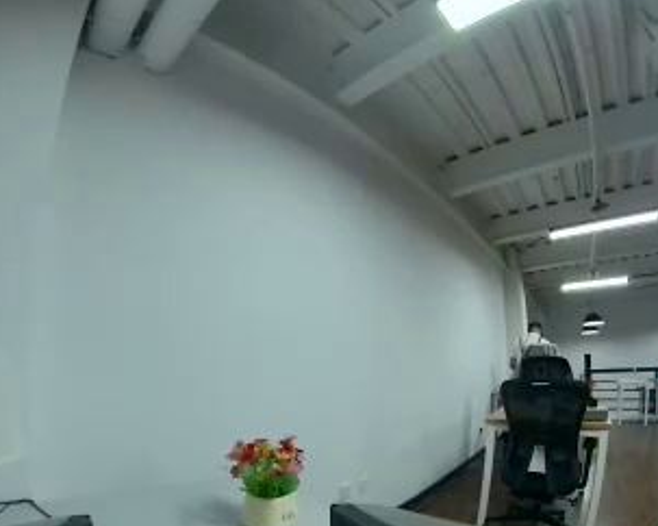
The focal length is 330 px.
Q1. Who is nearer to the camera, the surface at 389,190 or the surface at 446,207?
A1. the surface at 389,190

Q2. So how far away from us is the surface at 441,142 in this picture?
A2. 3.17 m

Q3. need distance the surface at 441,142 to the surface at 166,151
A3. 2.64 m

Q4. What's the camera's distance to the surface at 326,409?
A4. 1.59 m

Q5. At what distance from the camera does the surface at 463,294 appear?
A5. 3.49 m

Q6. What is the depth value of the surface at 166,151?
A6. 1.21 m

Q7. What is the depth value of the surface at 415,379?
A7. 2.41 m

